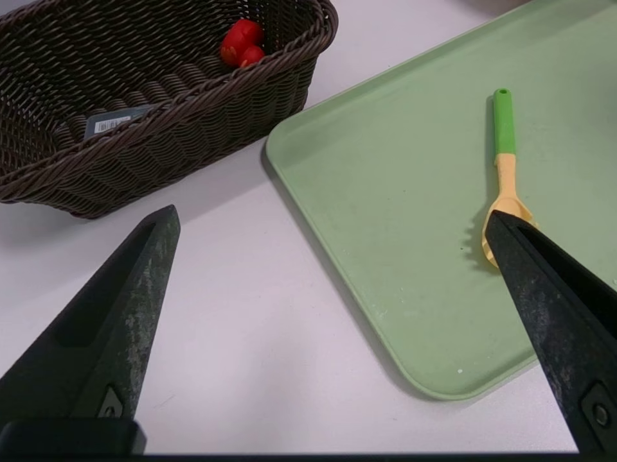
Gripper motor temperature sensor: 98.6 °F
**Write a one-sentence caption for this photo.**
A robot gripper hovers over a white surface with a dark woven basket and a green tray holding a small utensil.

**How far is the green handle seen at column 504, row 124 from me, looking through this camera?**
~33.7 centimeters

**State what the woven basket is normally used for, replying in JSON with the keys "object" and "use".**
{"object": "woven basket", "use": "holding and storing items"}

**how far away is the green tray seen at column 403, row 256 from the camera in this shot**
~30.6 centimeters

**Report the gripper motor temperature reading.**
98.6 °F

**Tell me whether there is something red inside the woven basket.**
Yes, there is something red inside the woven basket.

